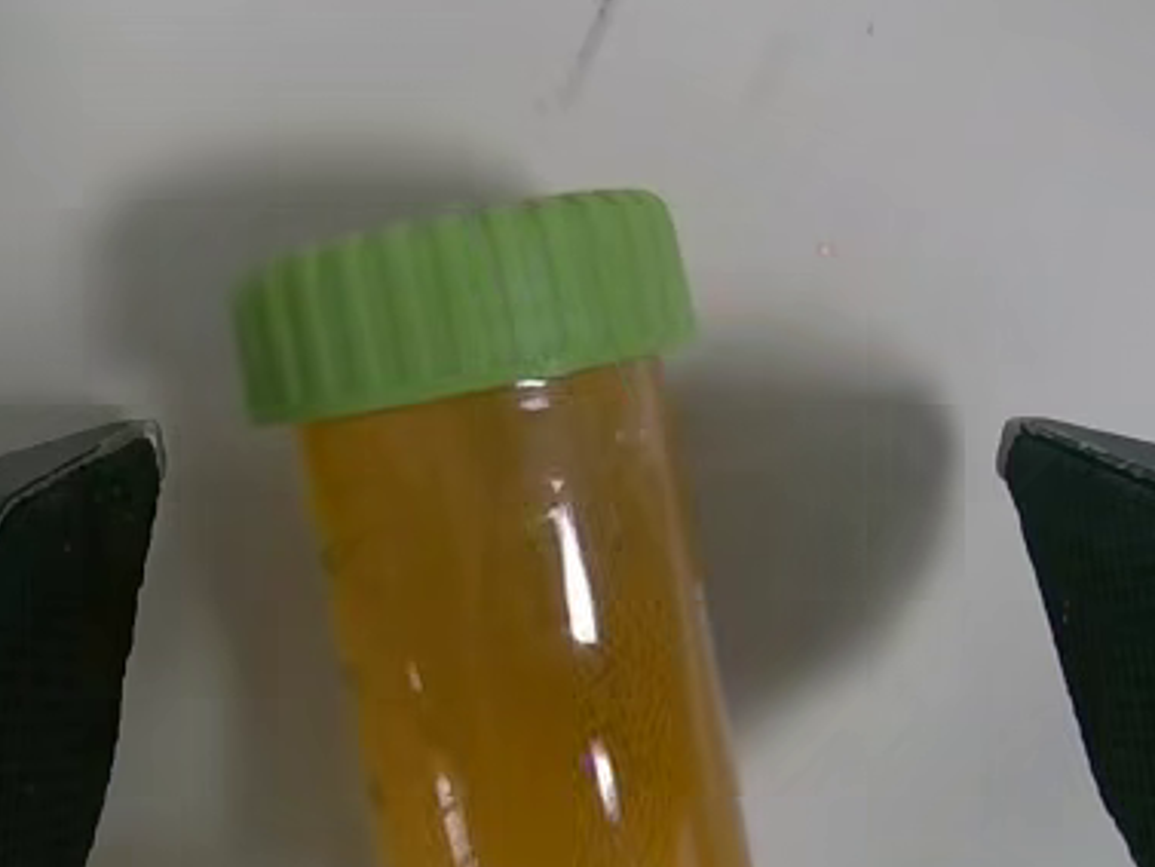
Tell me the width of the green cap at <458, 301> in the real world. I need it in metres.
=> Approx. 0.012m.
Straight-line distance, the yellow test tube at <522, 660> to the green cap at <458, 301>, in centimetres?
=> Approx. 2.7cm.
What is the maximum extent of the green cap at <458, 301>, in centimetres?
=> Approx. 3.4cm.
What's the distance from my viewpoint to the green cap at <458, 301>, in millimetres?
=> Approx. 83mm.
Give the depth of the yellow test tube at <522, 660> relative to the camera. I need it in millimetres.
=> Approx. 90mm.
